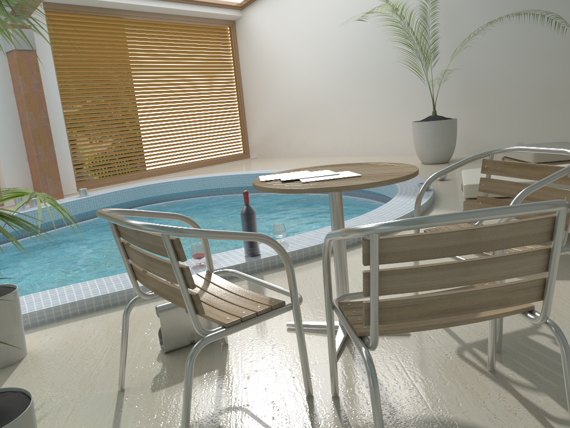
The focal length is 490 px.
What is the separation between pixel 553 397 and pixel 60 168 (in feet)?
25.4

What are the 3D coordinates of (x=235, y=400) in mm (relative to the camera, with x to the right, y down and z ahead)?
(-178, 674, 1782)

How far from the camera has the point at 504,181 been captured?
2.32 meters

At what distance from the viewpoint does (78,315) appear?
9.02ft

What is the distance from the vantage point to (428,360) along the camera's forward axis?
1.93m

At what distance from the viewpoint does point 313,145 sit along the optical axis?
1014 centimetres

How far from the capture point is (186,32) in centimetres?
1017

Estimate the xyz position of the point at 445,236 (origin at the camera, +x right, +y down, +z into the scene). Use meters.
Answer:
(0.40, 0.06, 1.23)

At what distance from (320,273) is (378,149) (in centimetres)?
652

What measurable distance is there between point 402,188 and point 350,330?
3976mm

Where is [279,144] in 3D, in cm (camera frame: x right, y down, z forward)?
(-13, -152, 1072)

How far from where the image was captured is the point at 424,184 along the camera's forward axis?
2.40m

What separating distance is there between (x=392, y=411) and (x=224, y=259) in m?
1.84

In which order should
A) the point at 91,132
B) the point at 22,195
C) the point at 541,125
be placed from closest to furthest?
the point at 22,195
the point at 541,125
the point at 91,132

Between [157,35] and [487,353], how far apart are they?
30.2ft

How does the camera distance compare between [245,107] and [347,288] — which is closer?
[347,288]

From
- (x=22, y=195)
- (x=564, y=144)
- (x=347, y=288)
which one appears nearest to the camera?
(x=347, y=288)

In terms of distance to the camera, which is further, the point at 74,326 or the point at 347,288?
the point at 74,326

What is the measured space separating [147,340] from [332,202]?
3.63 ft

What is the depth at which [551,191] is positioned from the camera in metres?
2.06

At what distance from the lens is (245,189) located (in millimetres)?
8035

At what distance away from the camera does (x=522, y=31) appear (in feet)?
23.8

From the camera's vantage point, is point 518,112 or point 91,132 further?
point 91,132
